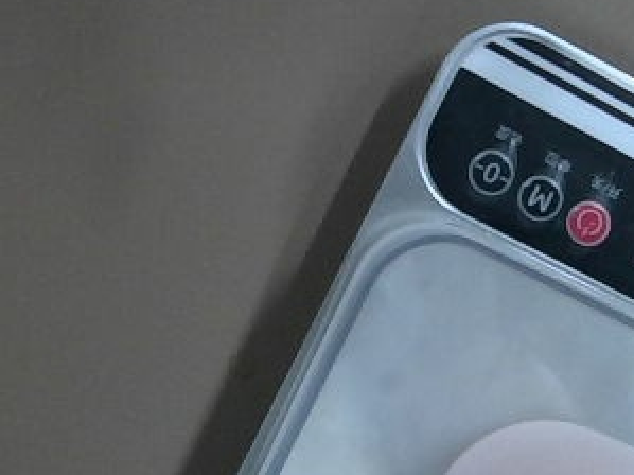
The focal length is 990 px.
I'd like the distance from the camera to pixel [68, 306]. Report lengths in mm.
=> 273 mm from the camera.
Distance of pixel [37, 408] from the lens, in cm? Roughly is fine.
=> Roughly 28 cm.
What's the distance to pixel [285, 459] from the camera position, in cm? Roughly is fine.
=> 24 cm from the camera.
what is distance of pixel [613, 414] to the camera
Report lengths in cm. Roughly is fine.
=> It's roughly 24 cm from the lens.
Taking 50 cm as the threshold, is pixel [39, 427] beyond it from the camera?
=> no
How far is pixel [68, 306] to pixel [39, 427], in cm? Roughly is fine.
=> They're about 3 cm apart.
